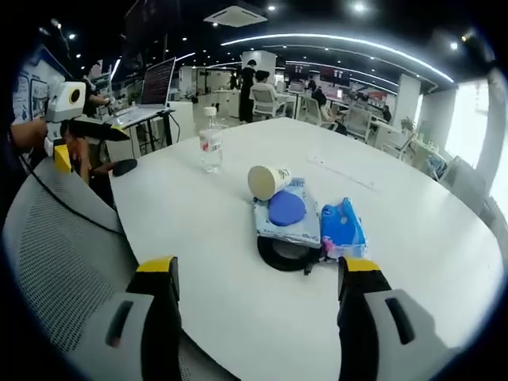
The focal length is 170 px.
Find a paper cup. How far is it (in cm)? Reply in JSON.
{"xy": [267, 180], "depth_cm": 32.5}
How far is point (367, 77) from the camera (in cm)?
368.5
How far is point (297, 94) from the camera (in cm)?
323.9
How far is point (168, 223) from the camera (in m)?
0.292
